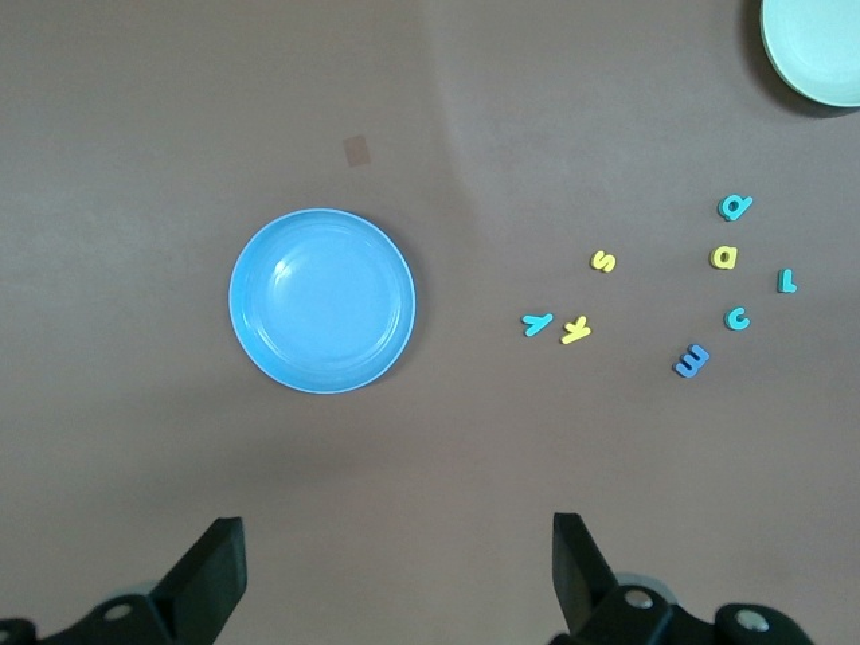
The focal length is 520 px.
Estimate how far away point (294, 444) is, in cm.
60.2
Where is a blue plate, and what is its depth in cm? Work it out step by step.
Position in the image: (320, 285)
Opposite edges: (229, 301), (414, 301)
Size in the image = 414 − 229 = 185 px
Actual size ≈ 19.6 cm
Depth = focal length × actual size / size in the image = 520 × 19.6 / 185 = 55.1 cm
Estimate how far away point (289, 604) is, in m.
0.633
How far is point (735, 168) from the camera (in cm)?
56.4
